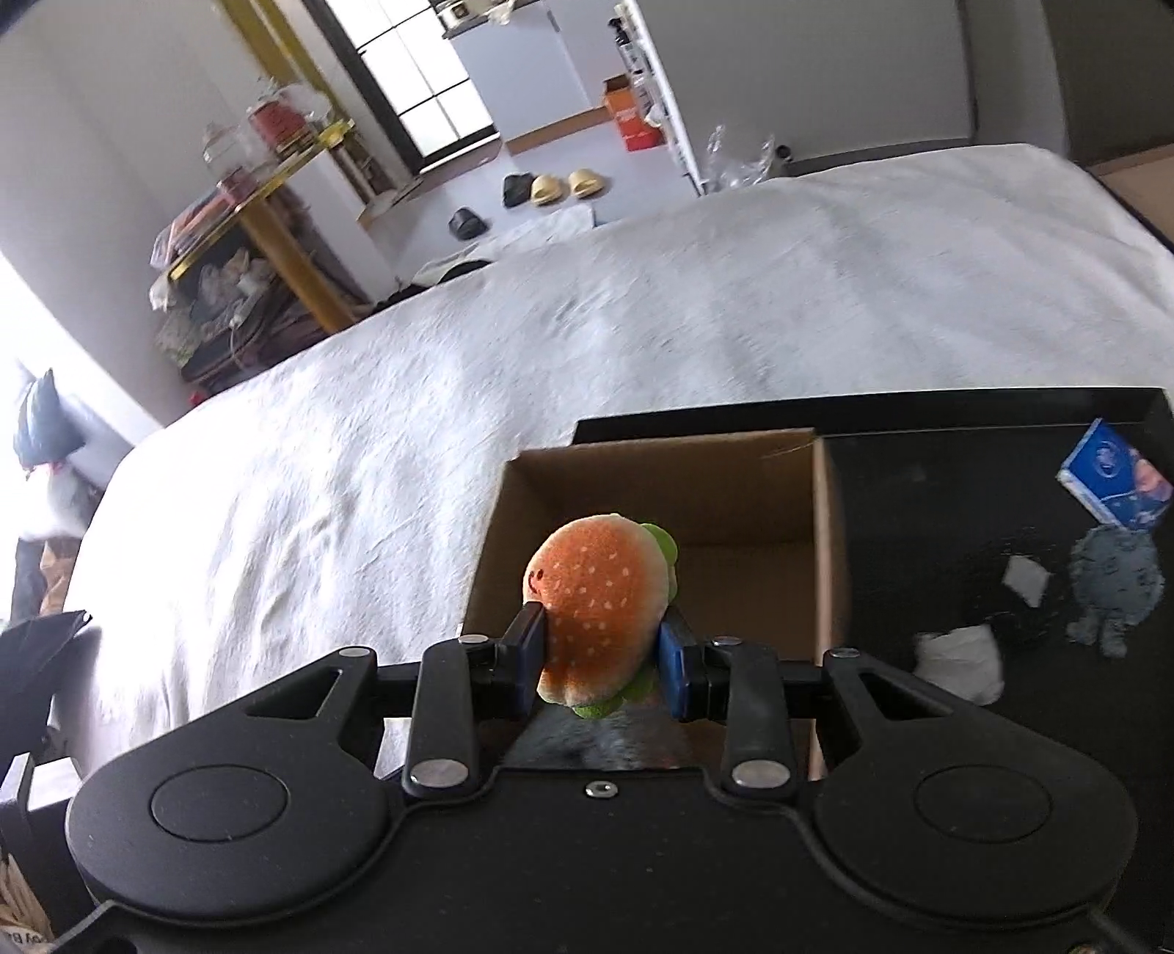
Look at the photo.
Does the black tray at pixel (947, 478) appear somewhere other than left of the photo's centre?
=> yes
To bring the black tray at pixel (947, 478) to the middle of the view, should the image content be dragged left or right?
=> left
